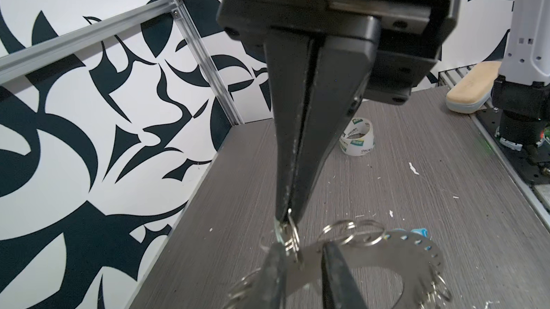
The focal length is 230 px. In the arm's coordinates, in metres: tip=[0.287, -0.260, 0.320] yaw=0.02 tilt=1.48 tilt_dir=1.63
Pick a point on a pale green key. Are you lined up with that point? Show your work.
Pale green key: at (278, 233)
Spot straight below the gripper: (316, 284)
Gap right in the picture: about -0.010 m
Gap up in the picture: about 0.011 m
Picture right, in the arm's axes = (cos(yaw), sin(yaw)) = (cos(0.02), sin(0.02)) = (1.000, 0.020)
Picture up, in the arm's axes = (-sin(yaw), cos(yaw)) = (-0.020, 1.000)
Move = gap right * picture right + gap up * picture up = -0.010 * (1.000, 0.020) + 0.011 * (-0.020, 1.000) = (-0.010, 0.011) m
New position = tip + move = (0.287, -0.260) + (-0.010, 0.011) = (0.277, -0.249) m
Distance to move = sqrt((-0.010)^2 + 0.011^2) = 0.015 m
Lined up (within 0.02 m)? 0.015 < 0.02, so yes
